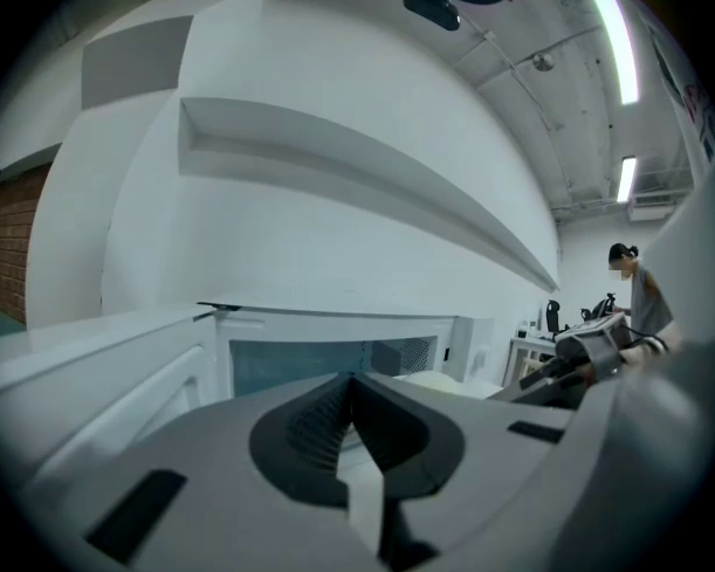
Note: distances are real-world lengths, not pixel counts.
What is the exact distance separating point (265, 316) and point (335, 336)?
0.073 metres

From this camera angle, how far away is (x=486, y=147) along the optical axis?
2.452 ft

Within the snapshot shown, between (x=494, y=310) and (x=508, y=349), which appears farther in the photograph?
(x=508, y=349)

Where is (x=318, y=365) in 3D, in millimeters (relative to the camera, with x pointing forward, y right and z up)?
(425, -99, -205)

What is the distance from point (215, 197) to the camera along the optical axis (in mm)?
376

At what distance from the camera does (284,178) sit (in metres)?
0.459

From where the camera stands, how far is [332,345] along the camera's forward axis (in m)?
0.445

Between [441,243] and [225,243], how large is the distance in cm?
82.3

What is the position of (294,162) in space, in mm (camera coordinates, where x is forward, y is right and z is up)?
(468, -196, 389)

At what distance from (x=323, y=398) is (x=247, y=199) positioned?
21.14 inches

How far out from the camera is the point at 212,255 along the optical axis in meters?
0.382

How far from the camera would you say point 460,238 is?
82.6 cm

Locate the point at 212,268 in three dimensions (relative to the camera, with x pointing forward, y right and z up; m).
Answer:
(0.383, -0.378, 0.047)

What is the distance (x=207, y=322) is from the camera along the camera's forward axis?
4.07 inches

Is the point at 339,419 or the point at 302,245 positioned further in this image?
the point at 302,245

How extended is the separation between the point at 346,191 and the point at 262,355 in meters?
0.545

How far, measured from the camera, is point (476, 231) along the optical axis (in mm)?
908

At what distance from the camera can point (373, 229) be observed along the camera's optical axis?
0.595m

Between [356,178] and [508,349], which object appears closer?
[356,178]

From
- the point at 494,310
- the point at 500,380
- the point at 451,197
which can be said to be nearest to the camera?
the point at 451,197

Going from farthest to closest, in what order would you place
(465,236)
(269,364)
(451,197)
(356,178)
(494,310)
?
(494,310), (465,236), (451,197), (356,178), (269,364)

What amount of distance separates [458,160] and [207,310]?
0.898 meters

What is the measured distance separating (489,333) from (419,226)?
533mm
